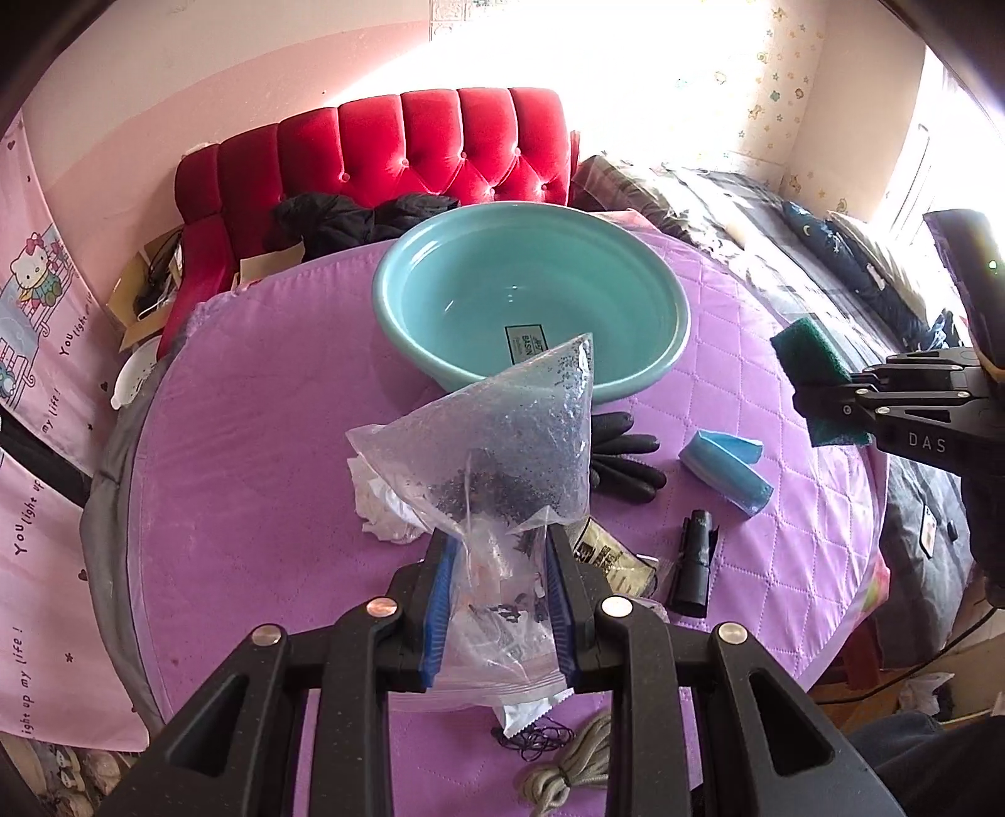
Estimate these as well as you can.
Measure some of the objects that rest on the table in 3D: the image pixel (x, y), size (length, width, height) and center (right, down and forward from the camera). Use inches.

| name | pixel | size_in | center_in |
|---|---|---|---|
| black cylindrical flashlight | [688, 595] | [3.1, 1.3, 1.6] | [5.8, 4.8, 10.3] |
| light blue folded case | [722, 460] | [3.7, 2.3, 2.3] | [7.9, 2.0, 12.0] |

